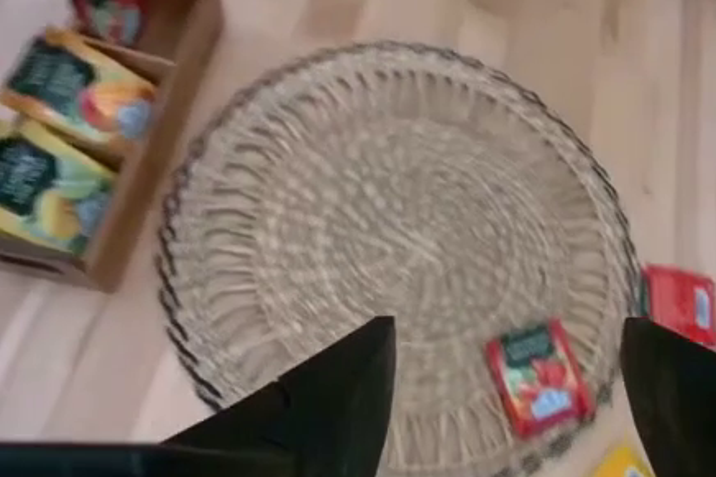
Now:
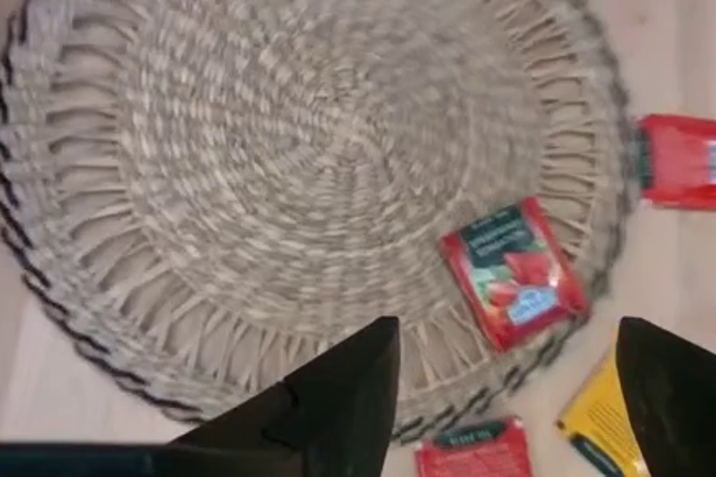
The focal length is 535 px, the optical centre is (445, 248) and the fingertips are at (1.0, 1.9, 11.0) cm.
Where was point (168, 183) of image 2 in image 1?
[285, 272]
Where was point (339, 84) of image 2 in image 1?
[420, 215]
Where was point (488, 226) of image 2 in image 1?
[521, 335]
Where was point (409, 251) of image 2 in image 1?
[458, 348]
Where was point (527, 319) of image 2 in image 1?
[545, 415]
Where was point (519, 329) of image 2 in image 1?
[538, 423]
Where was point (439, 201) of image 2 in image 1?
[484, 312]
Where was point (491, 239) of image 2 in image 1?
[523, 346]
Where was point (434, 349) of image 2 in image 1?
[469, 430]
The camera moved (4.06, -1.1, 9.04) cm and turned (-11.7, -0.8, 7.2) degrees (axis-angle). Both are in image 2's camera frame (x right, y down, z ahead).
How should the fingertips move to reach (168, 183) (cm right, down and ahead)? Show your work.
Same point in image 1: (285, 272)
Lens distortion: small
With the camera's turn undone = (285, 272) rotated by (11.7, 0.8, -7.2) degrees = (289, 182)
Shift in x = 289 - 168 = 121 px
Pixels from centre = 289 - 445 = -156 px
Depth = (focal length × move right - pixels from centre × move ahead) / shift = (535 × 4.06 - (-156) × 9.04) / 121 = (2172.1 - (-1410.24)) / 121 = 3582.34 / 121 = 29.6 cm
Right of the camera ≈ -15.5 cm
Down from the camera ≈ -3.6 cm
From the fingertips = (right, down, depth) - fingertips = (-15.5, -3.6, 29.6) - (1.0, 1.9, 11.0) = (-16.5, -5.5, 18.6) cm
Is that point where the fingertips would close? no
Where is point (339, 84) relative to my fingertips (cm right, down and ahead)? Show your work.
Same point in image 1: (420, 215)
Lens distortion: small
With the camera's turn undone = (420, 215) rotated by (11.7, 0.8, -7.2) degrees = (416, 106)
Shift in x = 416 - 339 = 77 px
Pixels from centre = 416 - 445 = -29 px
Depth = (focal length × move right - pixels from centre × move ahead) / shift = (535 × 4.06 - (-29) × 9.04) / 77 = (2172.1 - (-262.16)) / 77 = 2434.26 / 77 = 31.6 cm
Right of the camera = (x - centre x) × depth / focal length = (339 - 445) × 31.6 / 535 = -6.3 cm
Down from the camera = (y - centre y) × depth / focal length = (84 - 248) × 31.6 / 535 = -9.7 cm
From the fingertips = (right, down, depth) - fingertips = (-6.3, -9.7, 31.6) - (1.0, 1.9, 11.0) = (-7.3, -11.6, 20.6) cm
Is that point where the fingertips would close? no
